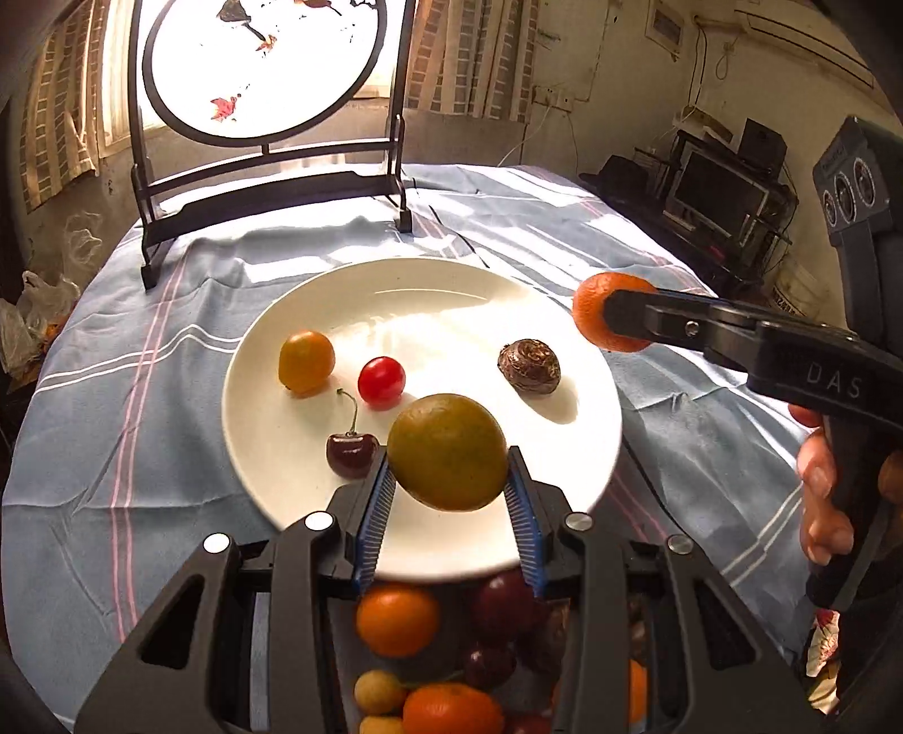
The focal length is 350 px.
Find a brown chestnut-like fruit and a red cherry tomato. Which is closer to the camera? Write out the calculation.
Brown chestnut-like fruit: pixel (529, 366), depth ≈ 23.3 cm
Red cherry tomato: pixel (381, 383), depth ≈ 20.8 cm
Compare the depths: 20.8 < 23.3
Closer to the camera: red cherry tomato
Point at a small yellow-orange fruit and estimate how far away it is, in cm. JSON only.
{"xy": [306, 362], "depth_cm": 20.5}
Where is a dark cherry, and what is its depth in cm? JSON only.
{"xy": [351, 453], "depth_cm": 17.4}
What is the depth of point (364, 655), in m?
0.121
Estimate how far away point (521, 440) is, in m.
0.217
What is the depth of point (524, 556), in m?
0.081
